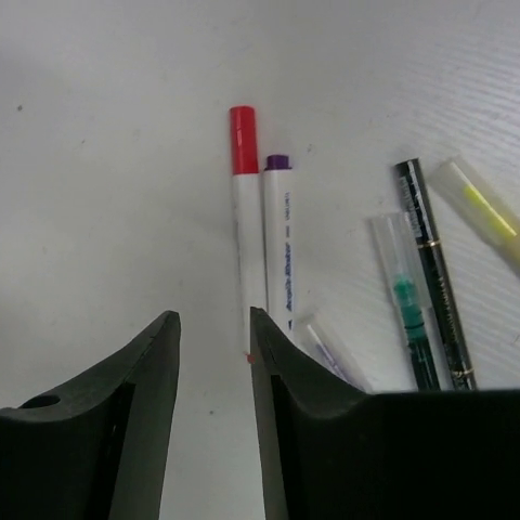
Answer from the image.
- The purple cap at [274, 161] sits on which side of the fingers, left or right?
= right
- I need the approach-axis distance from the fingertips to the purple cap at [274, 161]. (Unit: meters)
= 0.076
